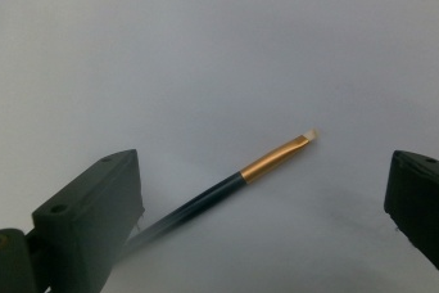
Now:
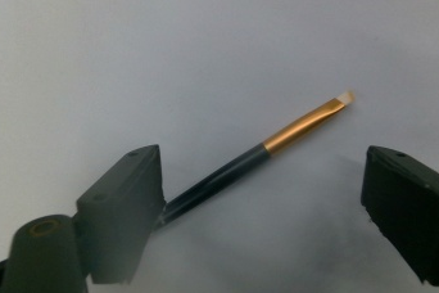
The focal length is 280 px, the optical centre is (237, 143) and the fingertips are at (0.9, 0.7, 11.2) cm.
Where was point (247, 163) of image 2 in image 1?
[225, 189]
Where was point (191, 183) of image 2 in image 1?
[171, 209]
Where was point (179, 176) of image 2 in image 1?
[159, 204]
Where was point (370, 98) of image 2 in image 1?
[332, 135]
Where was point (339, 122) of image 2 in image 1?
[306, 156]
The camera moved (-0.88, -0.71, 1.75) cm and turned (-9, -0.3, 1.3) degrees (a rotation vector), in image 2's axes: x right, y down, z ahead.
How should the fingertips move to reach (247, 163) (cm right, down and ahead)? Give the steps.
Match in image 1: (225, 189)
Lens distortion: small
With the camera's turn undone = (225, 189) rotated by (9, 0.3, -1.3) degrees = (227, 145)
Parallax in x = 227 - 247 = -20 px
Pixels from centre = 227 - 237 = -10 px
Depth = (focal length * move right - pixels from centre * move ahead) / parallax = (280 * (-0.88) - (-10) * 1.75) / (-20) = (-246.4 - (-17.5)) / (-20) = -228.9 / (-20) = 11.4 cm
Right of the camera = (x - centre x) * depth / focal length = (247 - 237) * 11.4 / 280 = 0.4 cm
Down from the camera = (y - centre y) * depth / focal length = (163 - 143) * 11.4 / 280 = 0.8 cm
From the fingertips = (right, down, depth) - fingertips = (0.4, 0.8, 11.4) - (0.9, 0.7, 11.2) = (-0.5, 0.1, 0.2) cm
If I closed now, would that point be between the fingertips? yes
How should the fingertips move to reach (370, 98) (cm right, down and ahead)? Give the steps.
Match in image 1: (332, 135)
Lens distortion: small
With the camera's turn undone = (332, 135) rotated by (9, 0.3, -1.3) degrees = (335, 88)
Parallax in x = 335 - 370 = -35 px
Pixels from centre = 335 - 237 = 98 px
Depth = (focal length * move right - pixels from centre * move ahead) / parallax = (280 * (-0.88) - 98 * 1.75) / (-35) = (-246.4 - 171.5) / (-35) = -417.9 / (-35) = 11.9 cm
Right of the camera = (x - centre x) * depth / focal length = (370 - 237) * 11.9 / 280 = 5.7 cm
Down from the camera = (y - centre y) * depth / focal length = (98 - 143) * 11.9 / 280 = -1.9 cm
From the fingertips = (right, down, depth) - fingertips = (5.7, -1.9, 11.9) - (0.9, 0.7, 11.2) = (4.8, -2.6, 0.7) cm
If I closed now, would that point be between the fingertips? no
